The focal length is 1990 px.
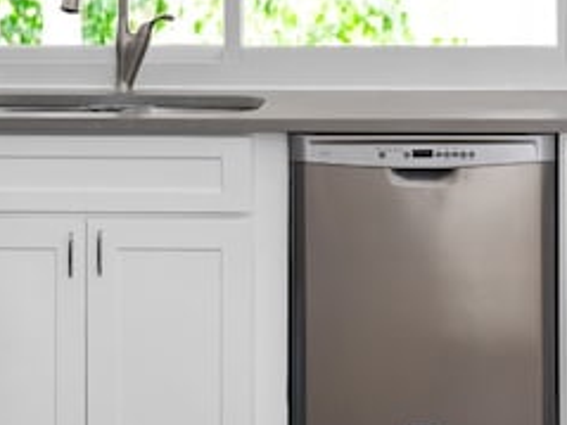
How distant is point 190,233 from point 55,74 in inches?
31.8

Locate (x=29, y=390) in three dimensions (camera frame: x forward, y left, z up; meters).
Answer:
(4.21, 0.53, -0.37)

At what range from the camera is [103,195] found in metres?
4.16

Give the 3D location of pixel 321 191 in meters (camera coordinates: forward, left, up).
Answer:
(4.10, -0.08, 0.04)

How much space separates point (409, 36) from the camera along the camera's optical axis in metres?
4.71

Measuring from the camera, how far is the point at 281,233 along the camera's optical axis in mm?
4161

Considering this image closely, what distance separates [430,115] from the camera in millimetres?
4093

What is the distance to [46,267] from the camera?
4.18 meters

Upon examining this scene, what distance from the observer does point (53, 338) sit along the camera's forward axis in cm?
419

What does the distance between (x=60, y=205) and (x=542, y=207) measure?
994 mm

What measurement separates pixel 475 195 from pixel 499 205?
53 mm

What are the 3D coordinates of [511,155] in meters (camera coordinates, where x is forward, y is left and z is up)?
(4.05, -0.47, 0.12)

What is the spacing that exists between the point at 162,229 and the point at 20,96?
69cm

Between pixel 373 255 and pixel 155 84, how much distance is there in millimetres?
906

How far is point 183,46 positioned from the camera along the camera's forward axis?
187 inches

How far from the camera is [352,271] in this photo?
4107 mm

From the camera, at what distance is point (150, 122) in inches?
161

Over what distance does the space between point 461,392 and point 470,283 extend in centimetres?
23
